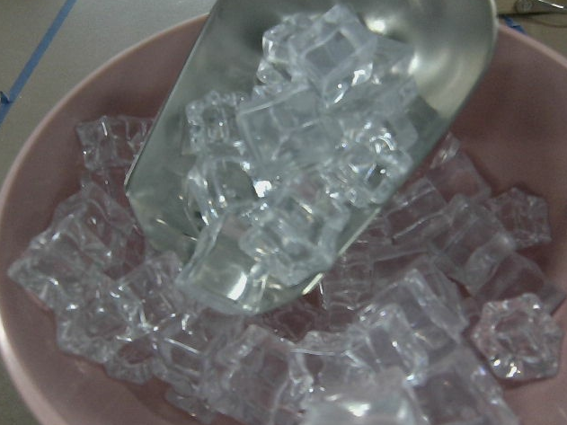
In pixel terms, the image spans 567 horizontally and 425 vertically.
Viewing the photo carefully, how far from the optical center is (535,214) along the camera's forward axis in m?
0.172

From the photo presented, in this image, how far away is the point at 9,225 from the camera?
14.4 centimetres

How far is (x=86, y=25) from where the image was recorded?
0.379 metres

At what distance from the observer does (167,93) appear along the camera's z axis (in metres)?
0.184

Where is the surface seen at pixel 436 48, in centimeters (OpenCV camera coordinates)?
(4.6, -5.0, 12.7)

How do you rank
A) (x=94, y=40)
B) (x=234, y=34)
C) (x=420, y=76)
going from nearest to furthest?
(x=420, y=76), (x=234, y=34), (x=94, y=40)

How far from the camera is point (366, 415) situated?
9.5 centimetres

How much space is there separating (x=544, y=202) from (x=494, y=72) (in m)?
0.059

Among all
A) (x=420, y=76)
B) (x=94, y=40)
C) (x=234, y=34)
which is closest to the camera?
(x=420, y=76)

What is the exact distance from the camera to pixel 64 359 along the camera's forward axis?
126 millimetres

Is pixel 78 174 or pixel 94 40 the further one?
pixel 94 40

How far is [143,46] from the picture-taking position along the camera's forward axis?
0.185 metres

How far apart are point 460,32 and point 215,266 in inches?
4.08

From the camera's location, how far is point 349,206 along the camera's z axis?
5.28 inches

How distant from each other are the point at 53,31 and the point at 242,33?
12.08 inches

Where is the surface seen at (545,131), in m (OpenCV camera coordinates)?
(0.107, -0.033, 0.170)

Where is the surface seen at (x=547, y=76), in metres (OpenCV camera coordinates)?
(0.103, -0.053, 0.162)

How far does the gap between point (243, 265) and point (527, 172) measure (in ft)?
0.432

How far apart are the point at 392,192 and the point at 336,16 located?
0.058 m

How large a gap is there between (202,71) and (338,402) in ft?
0.439

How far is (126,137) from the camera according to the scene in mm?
180

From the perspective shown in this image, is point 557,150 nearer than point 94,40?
Yes
